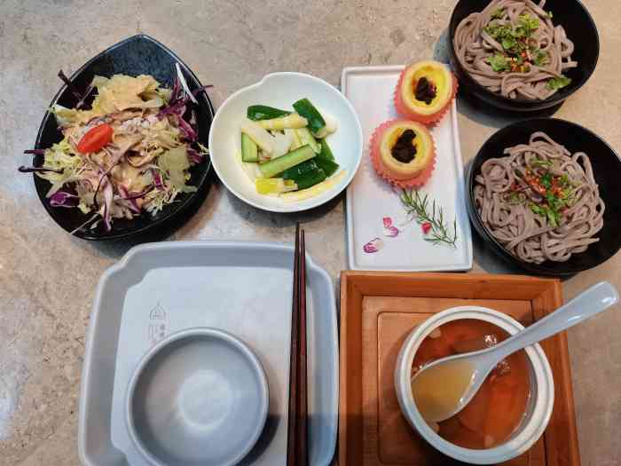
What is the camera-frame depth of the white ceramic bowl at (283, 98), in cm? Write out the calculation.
Edge pixels: (208, 142), (363, 142)
Physical span across the line of sight ≈ 14.8 cm
Span in the image = 363 − 208 = 155 px
Focal length ≈ 480 px
Depth = focal length × physical span ÷ span in the image = 480 × 14.8 ÷ 155 = 45.8 cm
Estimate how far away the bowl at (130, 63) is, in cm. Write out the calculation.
Edge pixels: (133, 35), (131, 240)
Physical span across the line of sight ≈ 19.0 cm
Span in the image = √((133 − 131)² + (240 − 35)²) = 205 px
Depth = focal length × physical span ÷ span in the image = 480 × 19.0 ÷ 205 = 44.5 cm
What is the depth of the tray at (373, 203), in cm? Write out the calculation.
Edge pixels: (403, 65), (409, 270)
Physical span across the line of sight ≈ 20.0 cm
Span in the image = √((409 − 403)² + (270 − 65)²) = 205 px
Depth = focal length × physical span ÷ span in the image = 480 × 20.0 ÷ 205 = 46.8 cm
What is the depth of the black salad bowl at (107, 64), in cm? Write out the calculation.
Edge pixels: (133, 35), (131, 240)
Physical span across the line of sight ≈ 19.0 cm
Span in the image = √((133 − 131)² + (240 − 35)²) = 205 px
Depth = focal length × physical span ÷ span in the image = 480 × 19.0 ÷ 205 = 44.5 cm
